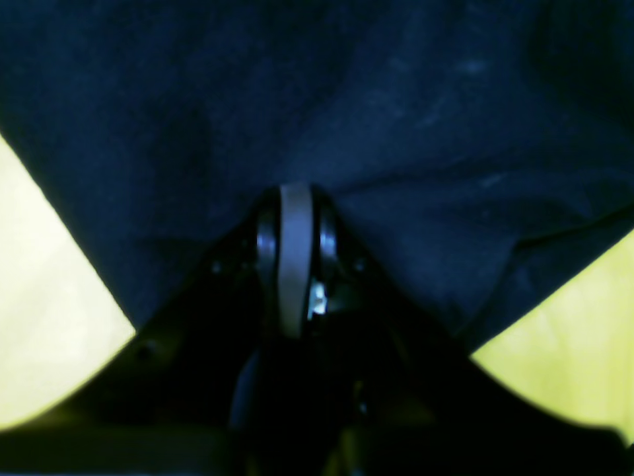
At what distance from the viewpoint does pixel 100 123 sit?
4.08 inches

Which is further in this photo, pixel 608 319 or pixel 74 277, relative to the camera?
pixel 608 319

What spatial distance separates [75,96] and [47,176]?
2.5 cm

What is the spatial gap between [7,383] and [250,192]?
99 mm

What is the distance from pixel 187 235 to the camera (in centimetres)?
11.3

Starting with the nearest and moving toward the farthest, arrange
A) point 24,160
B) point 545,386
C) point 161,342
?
point 161,342 < point 24,160 < point 545,386

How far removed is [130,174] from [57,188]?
22 millimetres

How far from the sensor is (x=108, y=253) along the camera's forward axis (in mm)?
107

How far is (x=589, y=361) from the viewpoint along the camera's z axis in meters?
0.168

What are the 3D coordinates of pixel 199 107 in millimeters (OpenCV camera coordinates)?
(-38, -42, 113)

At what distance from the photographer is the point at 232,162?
118 millimetres

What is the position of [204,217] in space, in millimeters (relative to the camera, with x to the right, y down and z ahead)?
(-37, -7, 115)

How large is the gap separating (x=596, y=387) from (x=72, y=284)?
218 mm

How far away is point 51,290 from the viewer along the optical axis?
0.352 ft

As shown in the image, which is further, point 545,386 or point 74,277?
point 545,386

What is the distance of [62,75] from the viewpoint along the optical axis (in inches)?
3.92

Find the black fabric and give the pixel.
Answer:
[322, 119]

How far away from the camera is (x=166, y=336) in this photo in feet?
0.214
